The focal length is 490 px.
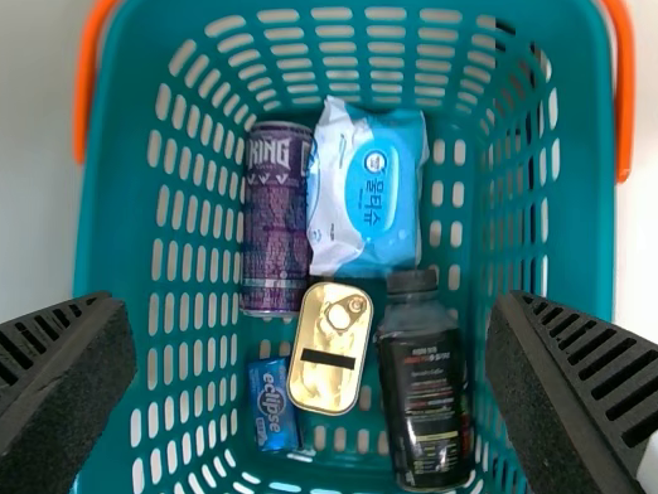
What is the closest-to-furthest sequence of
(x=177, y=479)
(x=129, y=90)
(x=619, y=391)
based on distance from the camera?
(x=619, y=391) < (x=129, y=90) < (x=177, y=479)

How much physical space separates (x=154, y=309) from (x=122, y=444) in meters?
0.08

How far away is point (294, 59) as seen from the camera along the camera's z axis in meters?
0.36

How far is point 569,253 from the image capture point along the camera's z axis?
24.7 cm

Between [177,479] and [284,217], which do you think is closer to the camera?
[177,479]

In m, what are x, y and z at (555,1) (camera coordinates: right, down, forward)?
(0.111, -0.120, 0.239)

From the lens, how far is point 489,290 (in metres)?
0.37

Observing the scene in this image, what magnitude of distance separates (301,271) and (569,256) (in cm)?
21.4

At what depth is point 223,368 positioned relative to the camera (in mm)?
397

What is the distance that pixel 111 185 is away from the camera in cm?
27.3

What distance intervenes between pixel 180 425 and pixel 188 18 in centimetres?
26.6

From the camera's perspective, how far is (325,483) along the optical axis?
40.6 cm

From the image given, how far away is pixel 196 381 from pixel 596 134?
299 millimetres

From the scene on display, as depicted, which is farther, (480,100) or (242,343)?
(242,343)

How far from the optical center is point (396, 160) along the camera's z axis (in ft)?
1.32

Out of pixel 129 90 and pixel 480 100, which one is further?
pixel 480 100

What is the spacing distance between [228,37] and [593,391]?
315 millimetres

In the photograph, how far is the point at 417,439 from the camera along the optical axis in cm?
35.5

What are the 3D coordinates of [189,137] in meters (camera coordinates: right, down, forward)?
(-0.096, -0.075, 0.344)

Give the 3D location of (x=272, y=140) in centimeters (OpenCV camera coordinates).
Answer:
(-4.5, -8.6, 40.1)

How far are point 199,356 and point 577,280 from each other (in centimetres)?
26.0

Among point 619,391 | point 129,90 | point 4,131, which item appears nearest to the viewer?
point 619,391

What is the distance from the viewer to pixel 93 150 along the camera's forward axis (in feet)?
0.87
